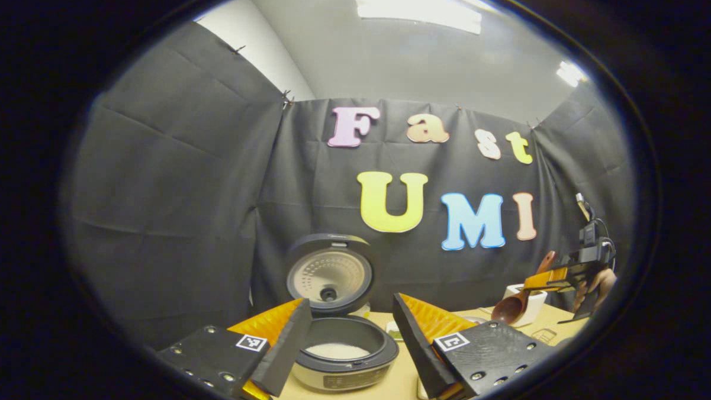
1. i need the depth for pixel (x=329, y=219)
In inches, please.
approx. 36.6 inches
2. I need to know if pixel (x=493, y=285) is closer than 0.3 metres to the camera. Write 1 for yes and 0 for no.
0
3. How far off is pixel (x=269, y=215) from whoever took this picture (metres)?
approx. 0.962 metres
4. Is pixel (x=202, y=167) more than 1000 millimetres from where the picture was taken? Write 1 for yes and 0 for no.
0
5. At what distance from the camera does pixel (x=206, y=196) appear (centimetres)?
approx. 64.2 centimetres
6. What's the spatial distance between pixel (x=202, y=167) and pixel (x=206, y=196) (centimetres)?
approx. 14.5 centimetres
